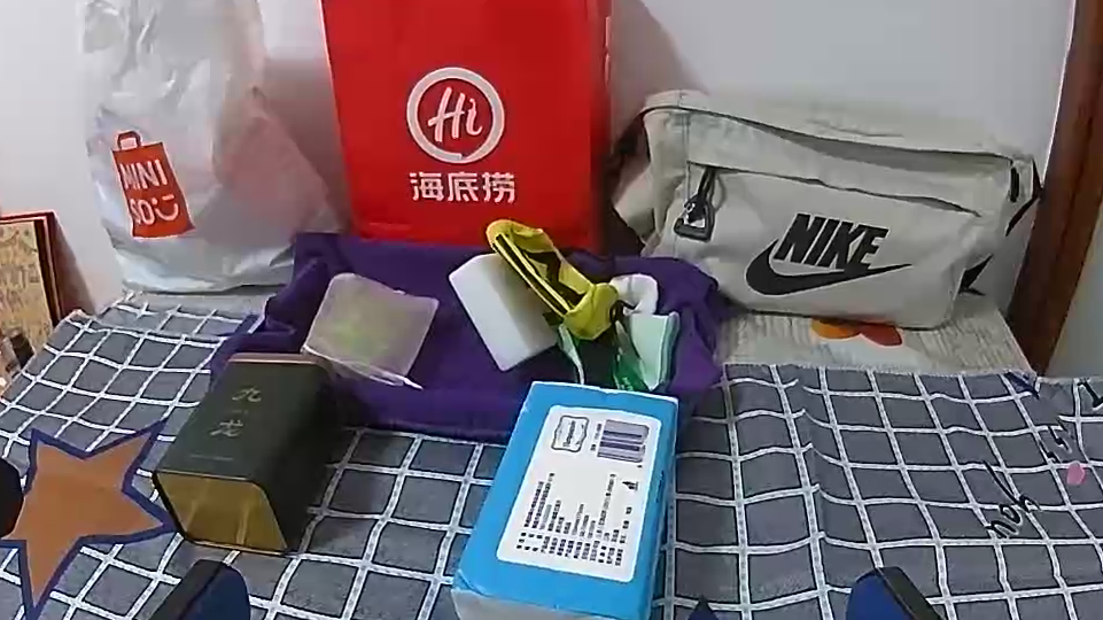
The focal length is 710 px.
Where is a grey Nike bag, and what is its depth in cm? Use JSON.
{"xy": [812, 208], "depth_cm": 53.6}
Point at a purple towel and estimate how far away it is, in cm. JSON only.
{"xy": [461, 395], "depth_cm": 44.8}
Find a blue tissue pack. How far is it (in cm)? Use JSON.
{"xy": [557, 566], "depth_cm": 31.4}
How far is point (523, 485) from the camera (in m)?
0.357
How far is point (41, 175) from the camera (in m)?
0.786
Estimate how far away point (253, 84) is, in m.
0.549
